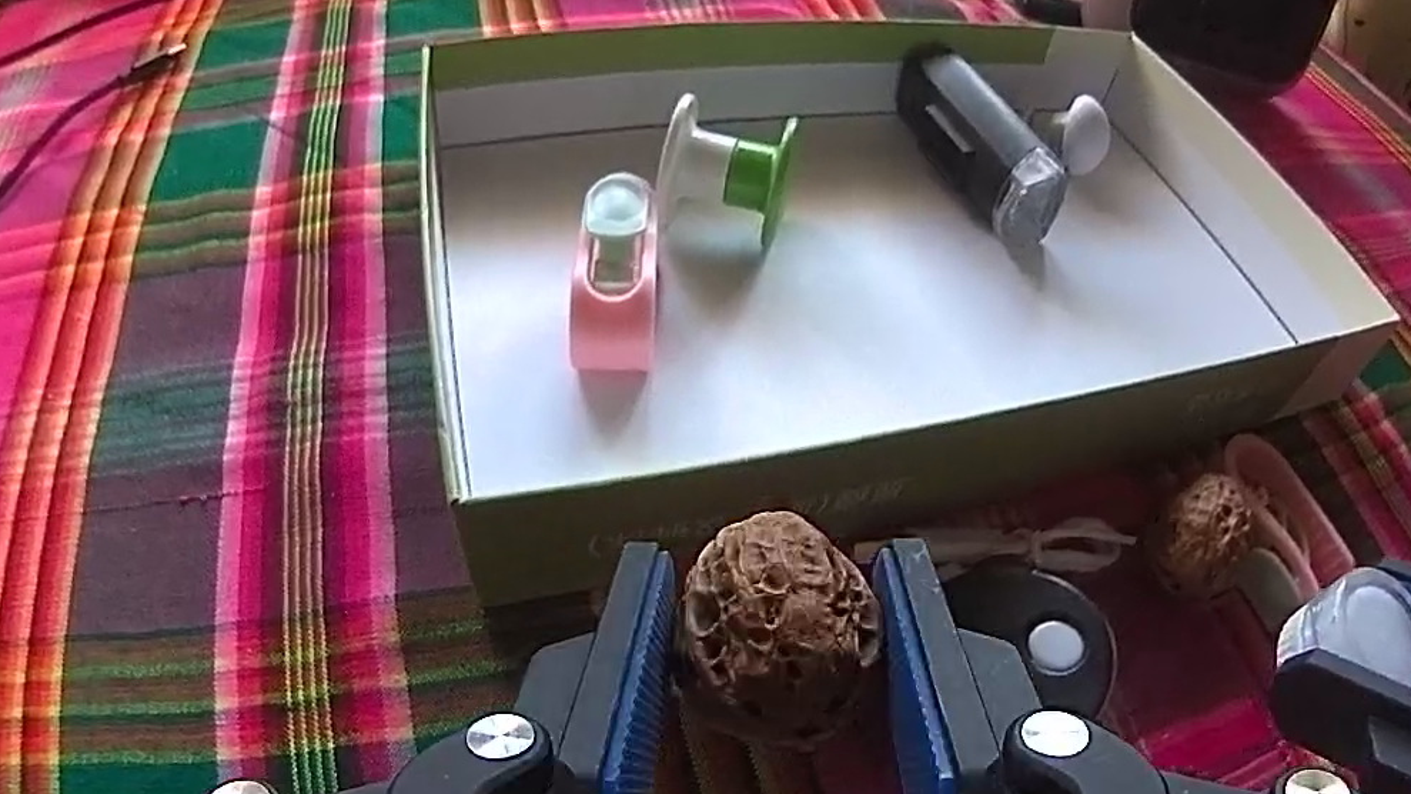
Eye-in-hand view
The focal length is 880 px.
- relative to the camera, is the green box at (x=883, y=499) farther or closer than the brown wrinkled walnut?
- Farther
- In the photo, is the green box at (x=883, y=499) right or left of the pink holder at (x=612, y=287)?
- Right
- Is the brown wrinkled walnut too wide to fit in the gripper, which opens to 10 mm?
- Yes
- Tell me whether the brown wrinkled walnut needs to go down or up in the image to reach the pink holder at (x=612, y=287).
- Up
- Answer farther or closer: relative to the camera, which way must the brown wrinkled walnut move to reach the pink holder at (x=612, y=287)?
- Farther
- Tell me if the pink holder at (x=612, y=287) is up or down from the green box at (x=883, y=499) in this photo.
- Up
